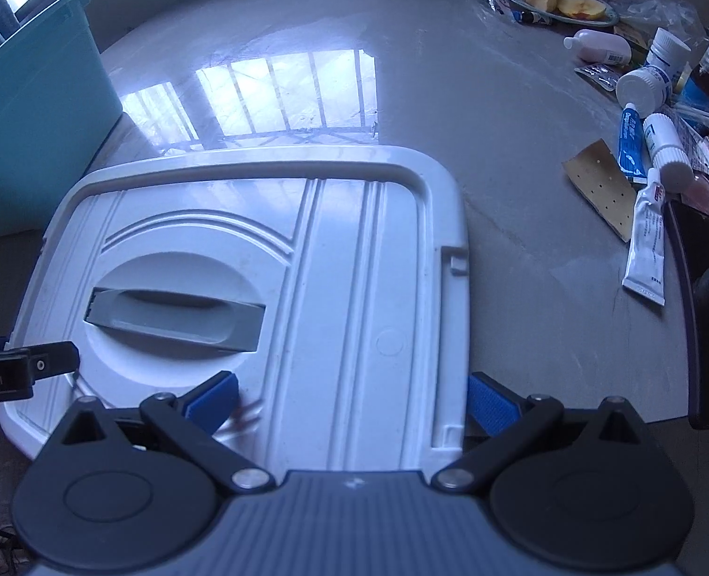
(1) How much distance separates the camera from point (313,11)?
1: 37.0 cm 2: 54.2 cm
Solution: 1: 37.0 cm
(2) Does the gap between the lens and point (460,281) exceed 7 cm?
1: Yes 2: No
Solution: 1: Yes
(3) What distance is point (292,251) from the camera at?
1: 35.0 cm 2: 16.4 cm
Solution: 2: 16.4 cm
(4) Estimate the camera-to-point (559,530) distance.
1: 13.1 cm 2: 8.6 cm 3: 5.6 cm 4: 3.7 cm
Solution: 4: 3.7 cm
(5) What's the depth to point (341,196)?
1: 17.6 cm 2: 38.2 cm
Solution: 1: 17.6 cm
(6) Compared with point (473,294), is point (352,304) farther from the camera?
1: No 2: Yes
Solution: 1: No
